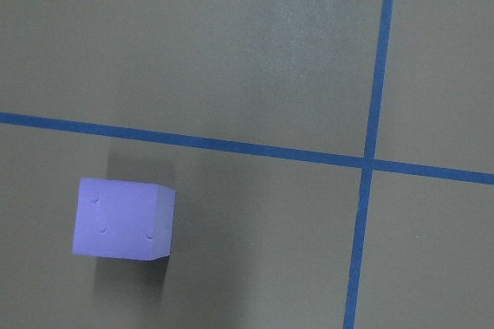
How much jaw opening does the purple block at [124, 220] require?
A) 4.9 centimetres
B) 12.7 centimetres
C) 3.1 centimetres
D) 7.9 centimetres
D) 7.9 centimetres
